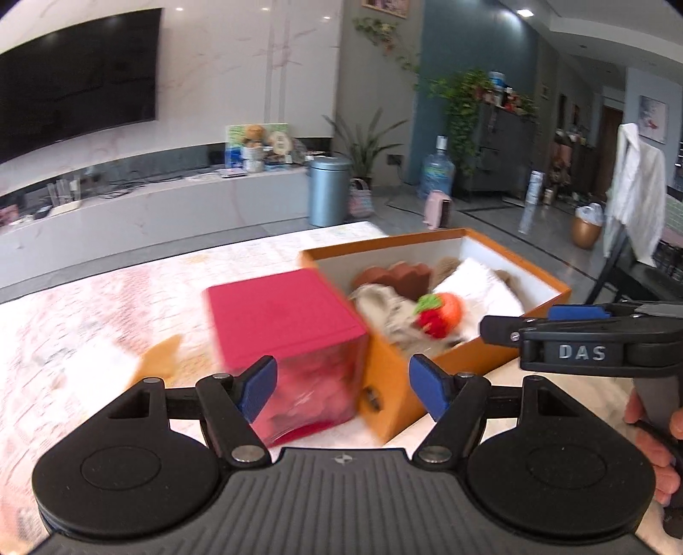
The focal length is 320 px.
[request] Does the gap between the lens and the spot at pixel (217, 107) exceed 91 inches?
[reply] no
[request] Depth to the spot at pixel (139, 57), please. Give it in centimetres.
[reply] The spot at pixel (139, 57) is at a depth of 107.7 centimetres.
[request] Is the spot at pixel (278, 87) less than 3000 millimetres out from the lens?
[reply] yes
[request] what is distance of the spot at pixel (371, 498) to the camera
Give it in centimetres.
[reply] The estimated depth of the spot at pixel (371, 498) from the camera is 5.1 centimetres.
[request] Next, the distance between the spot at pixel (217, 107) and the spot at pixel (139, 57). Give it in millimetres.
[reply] The spot at pixel (217, 107) and the spot at pixel (139, 57) sit about 602 millimetres from each other.
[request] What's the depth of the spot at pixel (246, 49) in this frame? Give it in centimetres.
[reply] The estimated depth of the spot at pixel (246, 49) from the camera is 144.2 centimetres.
